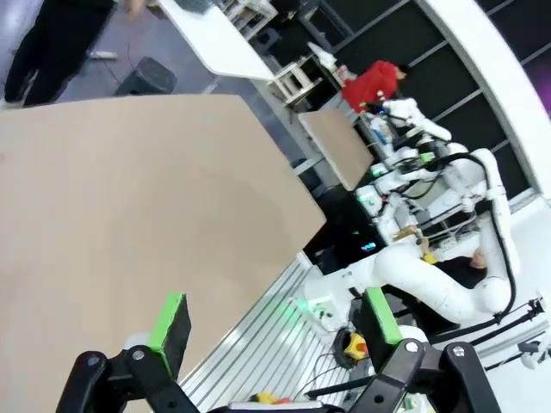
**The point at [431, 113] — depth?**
13 ft

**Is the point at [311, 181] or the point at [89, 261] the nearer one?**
the point at [89, 261]

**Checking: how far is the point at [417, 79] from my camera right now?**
12 ft

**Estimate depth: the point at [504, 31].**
9 ft

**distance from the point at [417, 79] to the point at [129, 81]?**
12 ft

